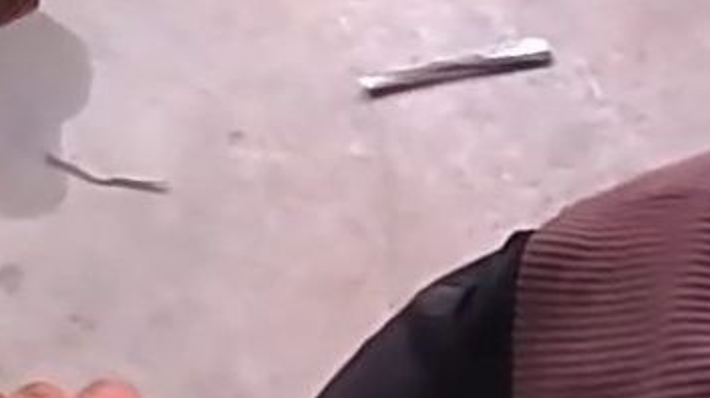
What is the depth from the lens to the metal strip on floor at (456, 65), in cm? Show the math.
Edges: (359, 85), (551, 49)
Physical span across the view: about 17.1 cm
Span in pixels = sqrt((551 - 359)^2 + (85 - 49)^2) = 195 px
Focal length: about 1350 px
Distance = focal length * physical span / span in pixels = 1350 * 17.1 / 195 = 118.4 cm
